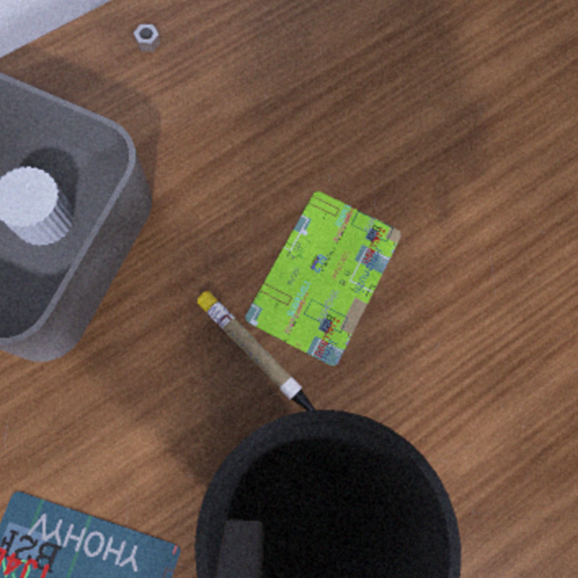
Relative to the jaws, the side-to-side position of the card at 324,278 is 0.01 meters left.
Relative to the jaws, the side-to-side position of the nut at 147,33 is 0.12 meters left.
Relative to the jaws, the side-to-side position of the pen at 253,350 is 0.05 meters left.
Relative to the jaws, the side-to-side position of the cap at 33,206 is 0.16 meters left.
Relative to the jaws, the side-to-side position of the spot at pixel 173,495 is 0.08 meters left.
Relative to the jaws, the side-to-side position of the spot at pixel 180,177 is 0.09 meters left.
